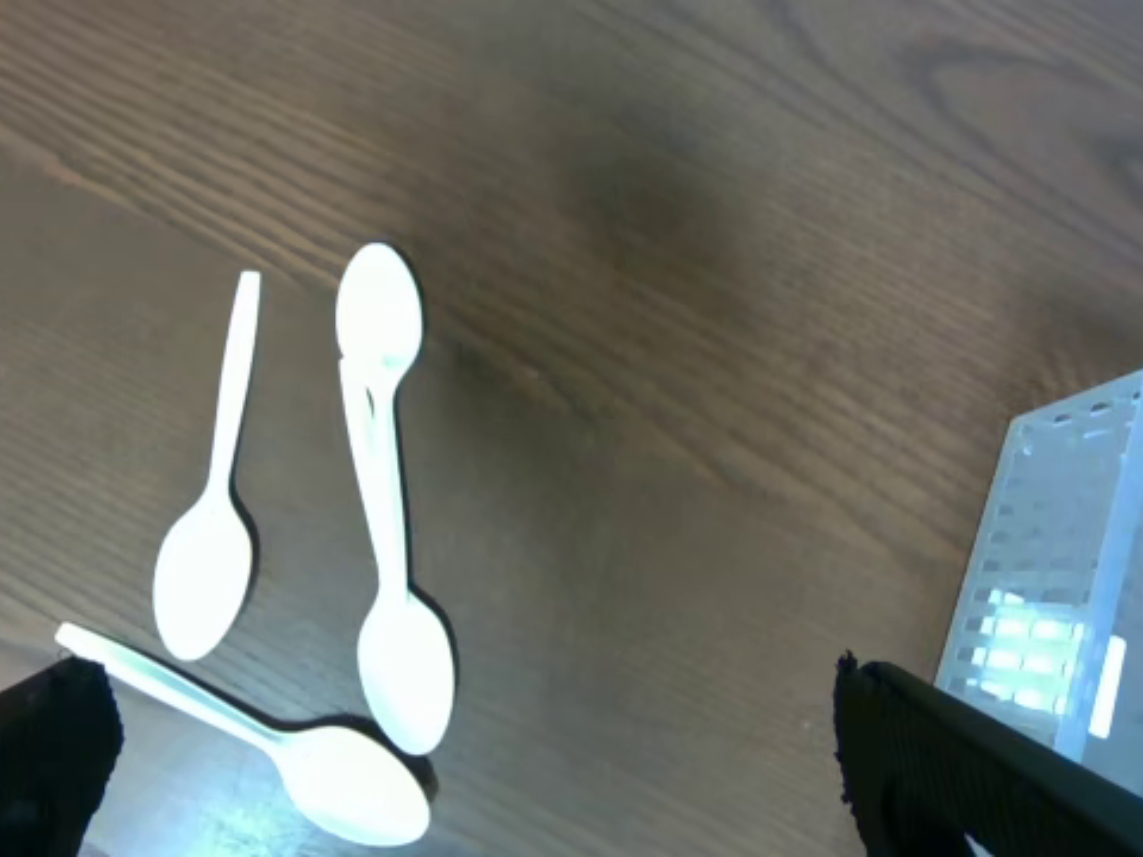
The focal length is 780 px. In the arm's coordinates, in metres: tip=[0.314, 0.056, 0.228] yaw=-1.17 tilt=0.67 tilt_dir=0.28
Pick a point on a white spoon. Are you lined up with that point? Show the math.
White spoon: pixel (353, 789)
Where the gripper would land if it went straight down: (413, 626)
Gap right in the image ≈ -0.023 m
Gap up in the image ≈ -0.064 m
Image right, in the arm's axes = (cos(yaw), sin(yaw)) = (cos(-1.17), sin(-1.17)) = (0.390, -0.921)
Image up, in the arm's axes = (-sin(yaw), cos(yaw)) = (0.921, 0.390)
Move = gap right × image right + gap up × image up = -0.023 × (0.390, -0.921) + (-0.064) × (0.921, 0.390) = (-0.068, -0.004) m
Goal = tip + move = (0.314, 0.056) + (-0.068, -0.004) = (0.246, 0.052) m
Length of the move = √((-0.068)² + (-0.004)²) = 0.068 m
Lined up (within 0.02 m)? 0.068 ≥ 0.02, so no
